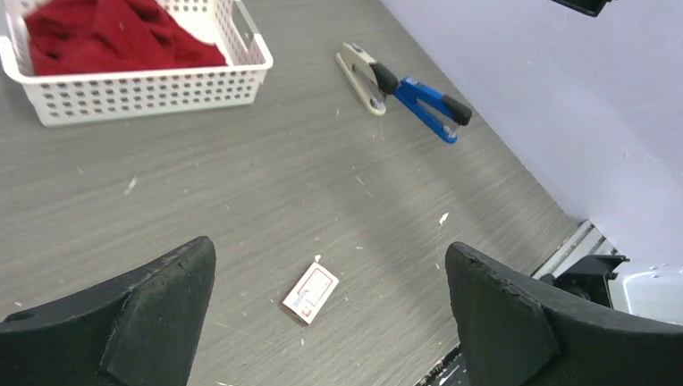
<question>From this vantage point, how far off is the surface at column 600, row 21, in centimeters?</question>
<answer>Close to 62.9 centimeters.</answer>
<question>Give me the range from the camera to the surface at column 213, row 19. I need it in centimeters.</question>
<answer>61.9 centimeters.</answer>
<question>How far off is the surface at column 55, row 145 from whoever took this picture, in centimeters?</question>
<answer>I'd estimate 43.7 centimeters.</answer>
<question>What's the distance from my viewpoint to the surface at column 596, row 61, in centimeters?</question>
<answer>65.1 centimeters from the camera.</answer>
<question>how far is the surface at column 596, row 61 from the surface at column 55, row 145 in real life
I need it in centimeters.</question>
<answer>I'd say 80.3 centimeters.</answer>
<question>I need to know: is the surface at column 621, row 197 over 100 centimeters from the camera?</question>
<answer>no</answer>
